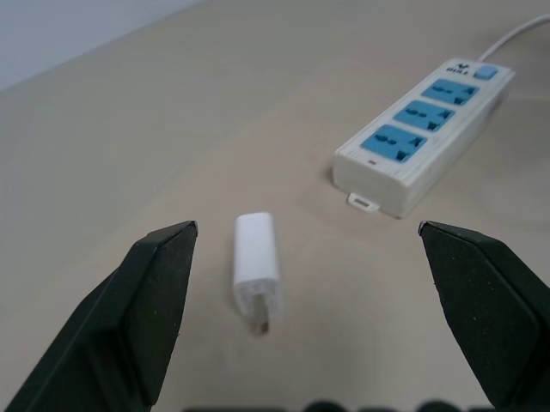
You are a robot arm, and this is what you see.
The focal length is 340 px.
The span of the charger at (256, 269) along its longest direction is 7.2 cm.
In reality, the charger at (256, 269) is 2.5 cm wide.
Comparing the strip at (425, 132) with the charger at (256, 269), the nearer to the camera is the charger.
